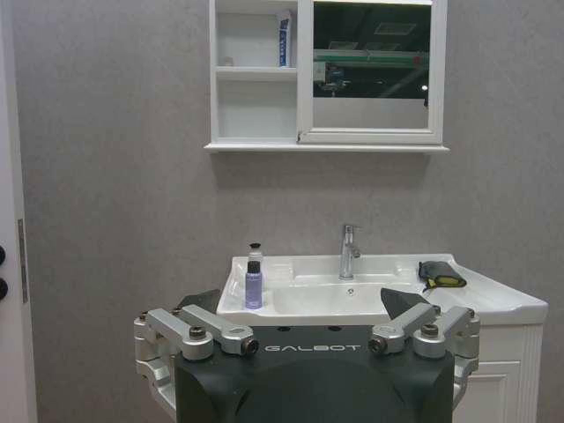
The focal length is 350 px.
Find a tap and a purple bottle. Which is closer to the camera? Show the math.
Tap: pixel (349, 250), depth ~ 115.9 cm
Purple bottle: pixel (253, 278), depth ~ 89.2 cm
Depths: 89.2 < 115.9
Answer: purple bottle
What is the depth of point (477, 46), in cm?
120.3
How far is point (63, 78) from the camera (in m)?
1.139
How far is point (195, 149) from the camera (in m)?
1.182
